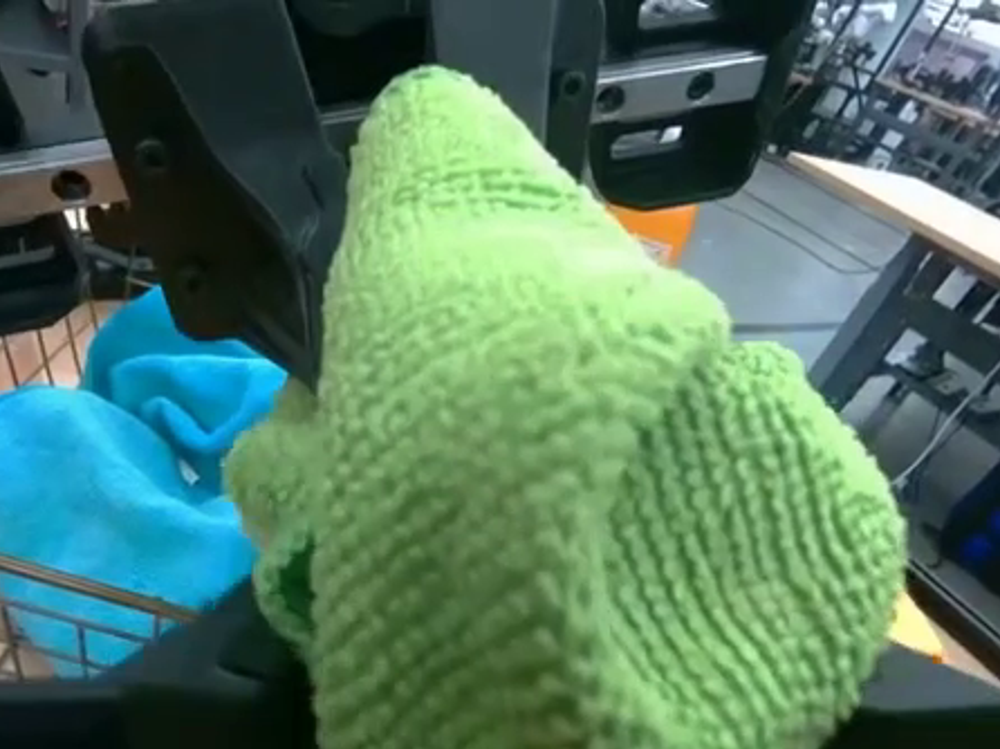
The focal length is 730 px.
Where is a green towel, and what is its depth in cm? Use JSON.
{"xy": [568, 503], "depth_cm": 5.0}
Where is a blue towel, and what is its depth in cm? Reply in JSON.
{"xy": [84, 467], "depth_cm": 32.7}
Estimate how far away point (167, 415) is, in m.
0.391
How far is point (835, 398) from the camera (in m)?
2.478
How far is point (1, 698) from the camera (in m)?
0.035
